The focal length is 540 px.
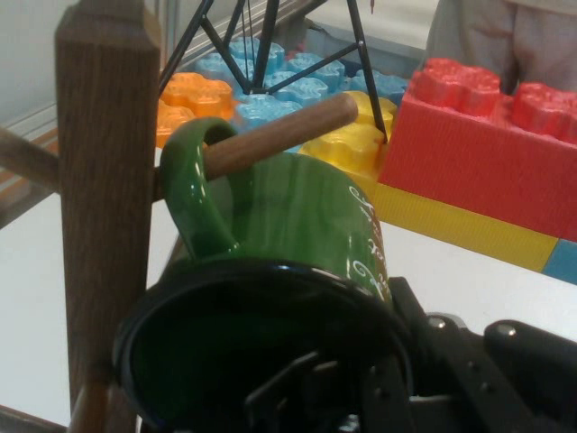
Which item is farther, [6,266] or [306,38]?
[306,38]

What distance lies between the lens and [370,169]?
0.952 meters

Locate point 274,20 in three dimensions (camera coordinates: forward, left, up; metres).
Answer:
(0.984, 0.027, 0.351)

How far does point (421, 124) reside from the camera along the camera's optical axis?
0.858 meters

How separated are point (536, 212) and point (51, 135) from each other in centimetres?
73.9

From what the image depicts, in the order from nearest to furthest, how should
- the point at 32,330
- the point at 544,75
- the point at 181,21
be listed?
the point at 32,330 → the point at 544,75 → the point at 181,21

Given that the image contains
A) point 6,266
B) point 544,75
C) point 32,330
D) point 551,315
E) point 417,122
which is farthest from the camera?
point 544,75

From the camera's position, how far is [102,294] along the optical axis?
157mm

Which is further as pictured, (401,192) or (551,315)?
(401,192)

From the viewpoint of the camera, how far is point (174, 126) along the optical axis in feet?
2.852

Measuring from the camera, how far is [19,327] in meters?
0.443

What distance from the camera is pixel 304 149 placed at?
965 millimetres

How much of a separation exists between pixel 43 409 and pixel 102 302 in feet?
0.931

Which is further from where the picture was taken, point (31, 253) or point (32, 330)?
point (31, 253)

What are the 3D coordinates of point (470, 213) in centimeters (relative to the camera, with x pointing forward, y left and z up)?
(91.2, -30.1, 0.4)

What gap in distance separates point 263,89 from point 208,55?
0.187m

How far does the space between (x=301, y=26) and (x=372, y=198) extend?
44.90 inches

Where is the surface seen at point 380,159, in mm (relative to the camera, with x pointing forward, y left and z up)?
(968, -161, 100)

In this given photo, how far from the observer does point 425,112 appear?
84.7cm

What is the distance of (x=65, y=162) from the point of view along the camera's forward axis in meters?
0.134

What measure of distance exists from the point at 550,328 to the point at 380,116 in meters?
0.586

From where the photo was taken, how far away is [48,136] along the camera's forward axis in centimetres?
74.7

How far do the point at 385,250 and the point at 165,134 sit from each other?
0.417 metres
